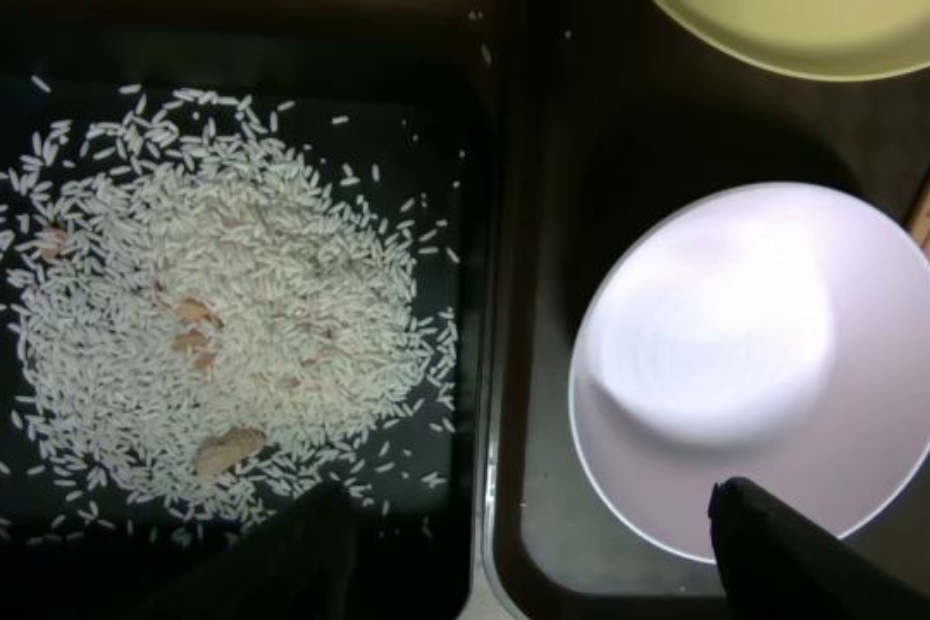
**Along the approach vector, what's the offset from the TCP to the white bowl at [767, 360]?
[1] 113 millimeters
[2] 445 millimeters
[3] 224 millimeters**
[1] 113 millimeters

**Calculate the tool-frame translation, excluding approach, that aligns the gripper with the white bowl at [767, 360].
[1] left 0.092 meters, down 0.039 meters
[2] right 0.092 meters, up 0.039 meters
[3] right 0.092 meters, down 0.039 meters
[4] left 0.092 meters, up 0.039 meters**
[3] right 0.092 meters, down 0.039 meters

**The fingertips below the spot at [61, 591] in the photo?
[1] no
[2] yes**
[1] no

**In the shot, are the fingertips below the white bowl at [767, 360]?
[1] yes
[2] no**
[1] yes

